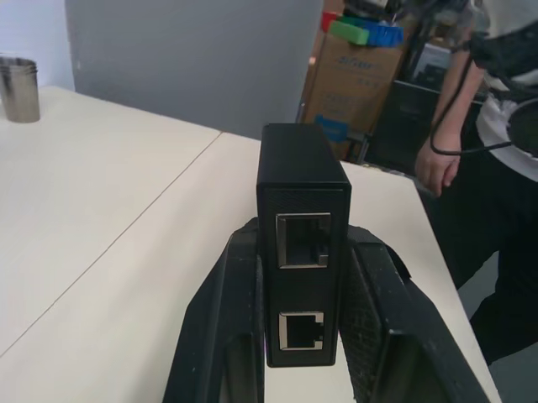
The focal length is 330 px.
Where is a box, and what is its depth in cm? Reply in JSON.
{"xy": [301, 180], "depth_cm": 7.1}
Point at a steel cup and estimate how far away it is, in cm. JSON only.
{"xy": [19, 88], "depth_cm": 55.3}
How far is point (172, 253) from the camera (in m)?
0.364
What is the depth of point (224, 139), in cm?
66.3
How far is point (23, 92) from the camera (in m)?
0.554
